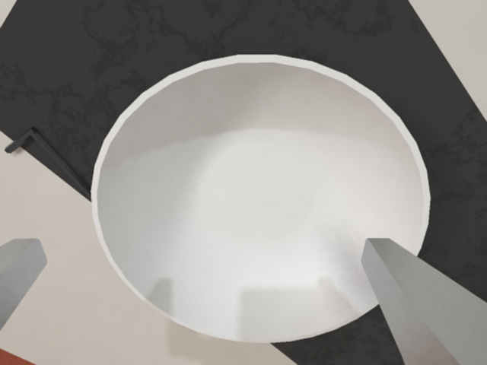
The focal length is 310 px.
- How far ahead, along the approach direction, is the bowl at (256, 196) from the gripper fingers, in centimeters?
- Around 10.4 cm to go.
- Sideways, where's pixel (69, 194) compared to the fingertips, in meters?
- Around 0.108 m left.
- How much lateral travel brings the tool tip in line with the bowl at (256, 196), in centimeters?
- Estimate: 2.1 cm right.
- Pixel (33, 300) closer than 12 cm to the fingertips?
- No
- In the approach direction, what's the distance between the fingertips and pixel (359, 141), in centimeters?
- Approx. 8.5 cm.
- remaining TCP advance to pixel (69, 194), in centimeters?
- Close to 11.7 cm.
